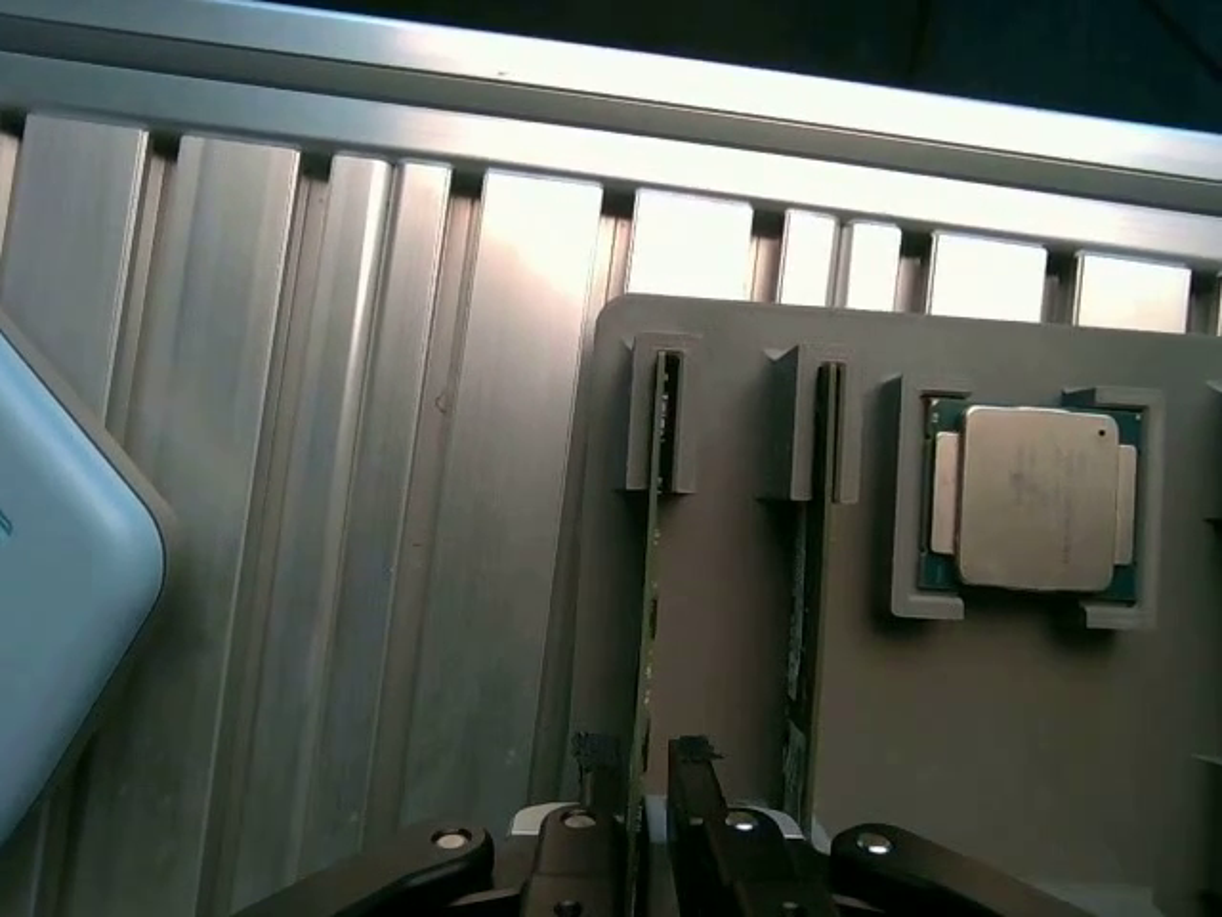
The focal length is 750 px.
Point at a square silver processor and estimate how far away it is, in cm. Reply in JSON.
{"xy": [1037, 472], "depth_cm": 17.6}
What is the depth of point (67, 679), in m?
0.154
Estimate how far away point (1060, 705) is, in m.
0.190
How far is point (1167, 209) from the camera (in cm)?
20.5
